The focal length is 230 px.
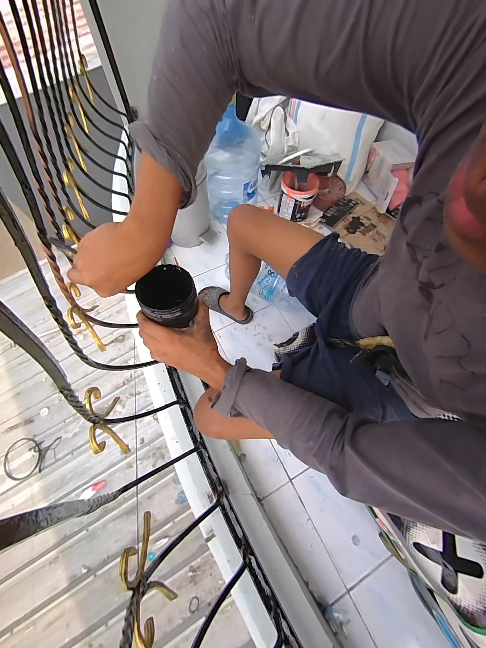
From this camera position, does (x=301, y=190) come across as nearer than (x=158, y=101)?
No

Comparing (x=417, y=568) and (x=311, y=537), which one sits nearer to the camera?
(x=417, y=568)

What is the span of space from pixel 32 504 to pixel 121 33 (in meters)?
2.956

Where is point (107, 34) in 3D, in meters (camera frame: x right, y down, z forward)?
(-0.708, -1.514, 1.188)

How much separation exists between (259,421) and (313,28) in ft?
1.422

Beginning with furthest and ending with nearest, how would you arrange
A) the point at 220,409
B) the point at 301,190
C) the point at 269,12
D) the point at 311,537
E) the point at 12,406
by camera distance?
the point at 12,406 > the point at 301,190 > the point at 311,537 > the point at 220,409 > the point at 269,12

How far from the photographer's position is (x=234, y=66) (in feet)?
0.774

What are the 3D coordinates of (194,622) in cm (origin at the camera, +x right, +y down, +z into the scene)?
(-27.0, 167.1, 127.3)

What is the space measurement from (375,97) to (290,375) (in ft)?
1.254

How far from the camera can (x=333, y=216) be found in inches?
49.40

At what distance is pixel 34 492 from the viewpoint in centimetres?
162.3

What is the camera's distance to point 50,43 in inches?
26.57

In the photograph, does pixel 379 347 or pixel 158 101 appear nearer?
pixel 158 101

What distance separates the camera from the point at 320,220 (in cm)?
121.9

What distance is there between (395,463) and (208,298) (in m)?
0.835

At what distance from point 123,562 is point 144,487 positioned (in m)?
1.518

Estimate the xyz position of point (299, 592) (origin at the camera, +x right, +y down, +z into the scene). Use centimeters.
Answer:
(14.8, 70.4, 59.5)

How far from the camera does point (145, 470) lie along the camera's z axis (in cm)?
152.8

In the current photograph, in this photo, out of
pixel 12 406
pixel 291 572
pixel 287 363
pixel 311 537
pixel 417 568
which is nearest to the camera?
pixel 287 363

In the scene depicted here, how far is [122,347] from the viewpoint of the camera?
2.022m

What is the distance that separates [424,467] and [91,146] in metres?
1.476

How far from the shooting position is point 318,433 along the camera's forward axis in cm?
31.1

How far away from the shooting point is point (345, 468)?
296mm
